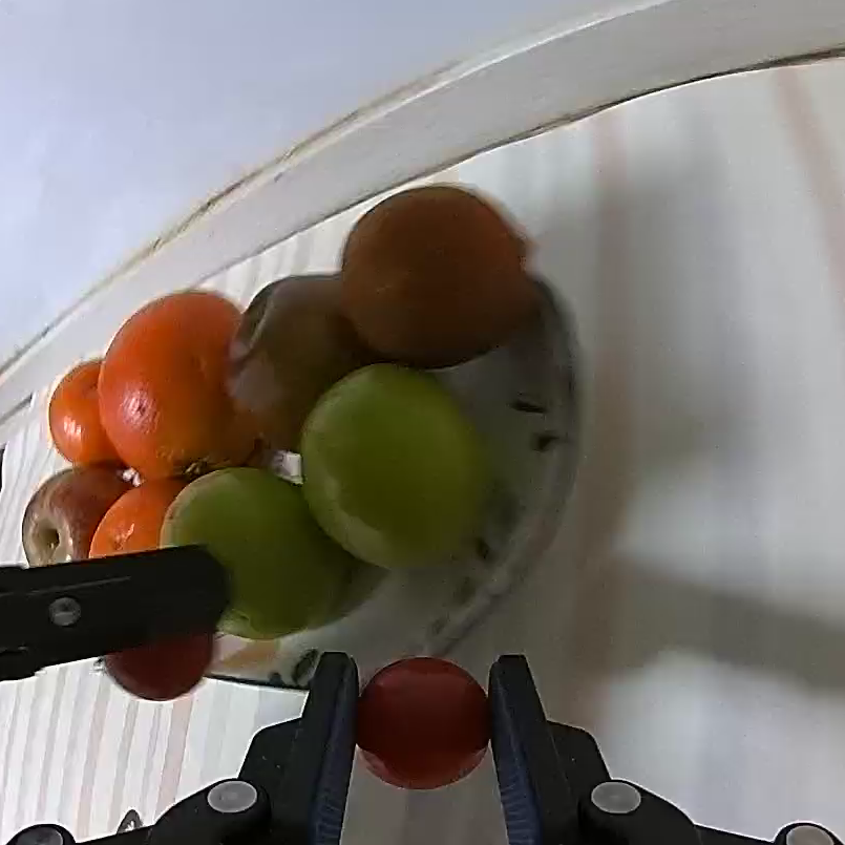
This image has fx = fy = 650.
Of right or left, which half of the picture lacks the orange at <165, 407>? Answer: right
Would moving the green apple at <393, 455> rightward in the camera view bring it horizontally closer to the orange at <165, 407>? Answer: no
